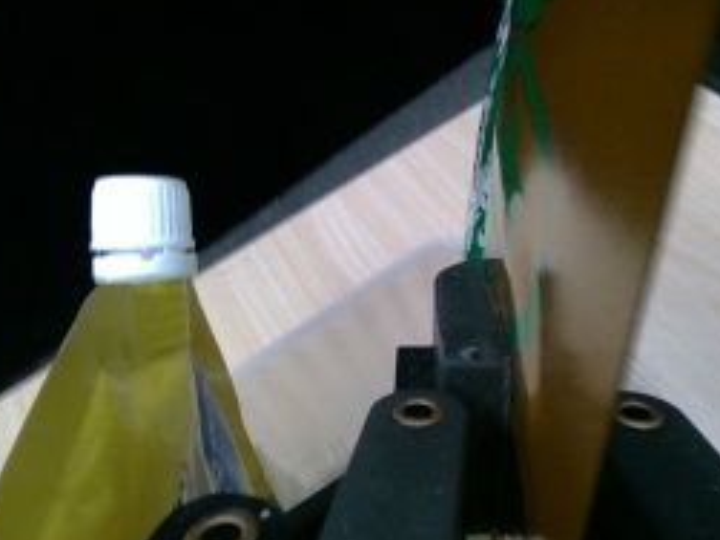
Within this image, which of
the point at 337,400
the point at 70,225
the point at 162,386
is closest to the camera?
the point at 162,386

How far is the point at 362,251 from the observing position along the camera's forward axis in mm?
367

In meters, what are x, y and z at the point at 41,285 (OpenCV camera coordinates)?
(-0.417, 0.021, 0.871)

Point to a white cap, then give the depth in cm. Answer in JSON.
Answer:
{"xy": [144, 225], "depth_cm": 13.3}

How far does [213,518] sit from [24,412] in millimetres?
354

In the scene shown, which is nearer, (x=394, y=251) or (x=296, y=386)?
(x=296, y=386)

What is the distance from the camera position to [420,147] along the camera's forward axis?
405 mm

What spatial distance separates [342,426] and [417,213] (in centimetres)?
14.5

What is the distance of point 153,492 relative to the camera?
3.64 inches

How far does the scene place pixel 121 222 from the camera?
0.132 meters

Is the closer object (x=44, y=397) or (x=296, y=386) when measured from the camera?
(x=44, y=397)

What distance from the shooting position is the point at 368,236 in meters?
0.372

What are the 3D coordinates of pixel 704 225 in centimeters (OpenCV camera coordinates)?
(18.3, -2.4, 31.3)

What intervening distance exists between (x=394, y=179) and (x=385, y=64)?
669mm

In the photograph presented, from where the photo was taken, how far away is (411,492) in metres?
0.061

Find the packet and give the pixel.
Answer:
[600,136]

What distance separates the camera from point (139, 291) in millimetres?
128

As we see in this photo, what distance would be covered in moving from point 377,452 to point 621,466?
0.085ft

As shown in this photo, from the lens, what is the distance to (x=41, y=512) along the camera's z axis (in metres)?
0.094
